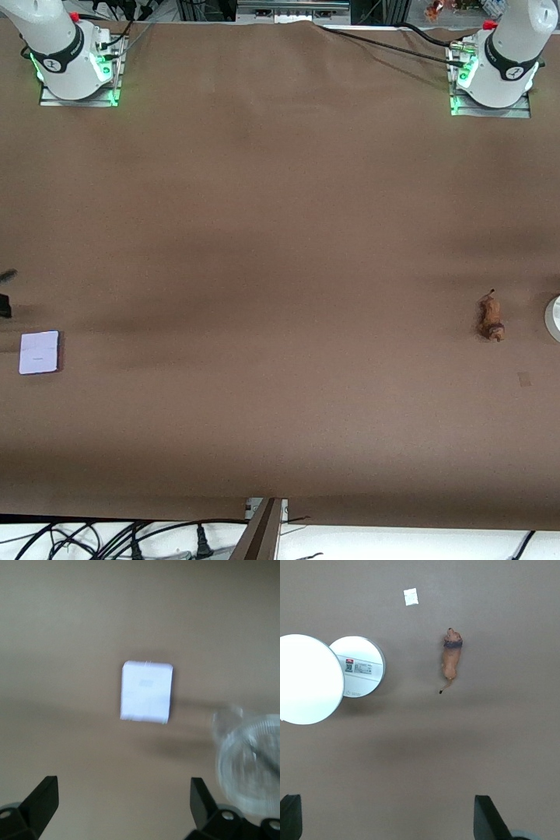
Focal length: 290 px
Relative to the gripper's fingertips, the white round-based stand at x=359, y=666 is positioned 8 centimetres left, 7 centimetres up and 41 centimetres forward.
